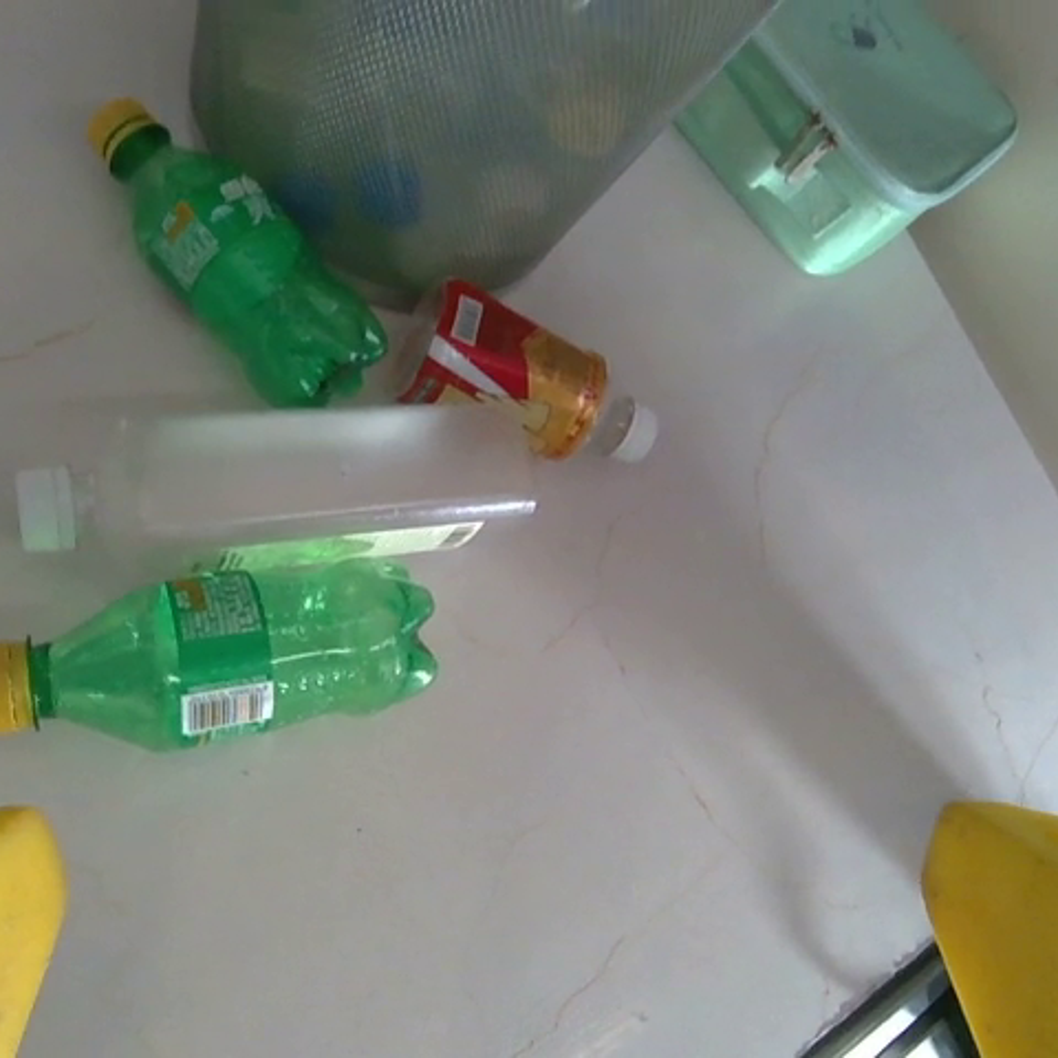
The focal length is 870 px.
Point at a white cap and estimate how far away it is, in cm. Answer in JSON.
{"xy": [42, 490], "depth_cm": 30.6}
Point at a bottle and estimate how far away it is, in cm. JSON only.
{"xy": [208, 230], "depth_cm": 35.7}
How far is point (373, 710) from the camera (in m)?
0.335
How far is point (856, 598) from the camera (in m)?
0.518
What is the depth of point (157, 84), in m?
0.441
